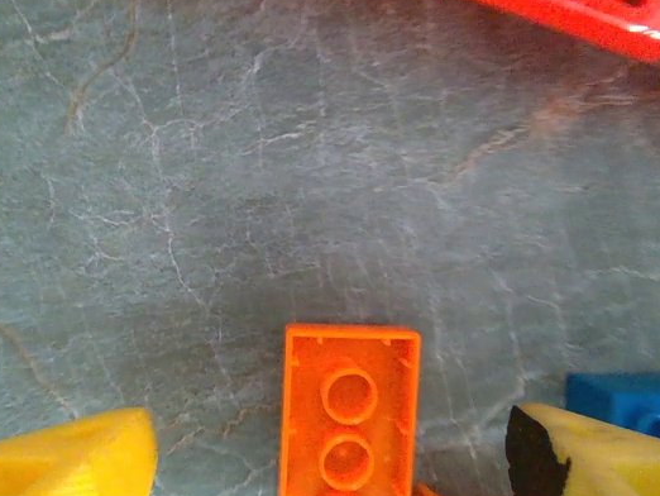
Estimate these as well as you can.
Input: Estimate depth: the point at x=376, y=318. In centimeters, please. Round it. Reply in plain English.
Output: Measured from the camera, the point at x=376, y=318 is 13 cm away.
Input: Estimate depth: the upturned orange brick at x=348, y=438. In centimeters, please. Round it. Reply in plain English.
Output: Measured from the camera, the upturned orange brick at x=348, y=438 is 12 cm away.
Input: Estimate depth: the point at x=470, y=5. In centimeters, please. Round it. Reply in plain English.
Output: Measured from the camera, the point at x=470, y=5 is 13 cm away.
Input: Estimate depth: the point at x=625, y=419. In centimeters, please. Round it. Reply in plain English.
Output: Measured from the camera, the point at x=625, y=419 is 12 cm away.
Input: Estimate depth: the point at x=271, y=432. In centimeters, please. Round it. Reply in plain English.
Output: Measured from the camera, the point at x=271, y=432 is 13 cm away.
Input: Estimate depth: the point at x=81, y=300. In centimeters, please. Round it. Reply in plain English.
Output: Measured from the camera, the point at x=81, y=300 is 12 cm away.
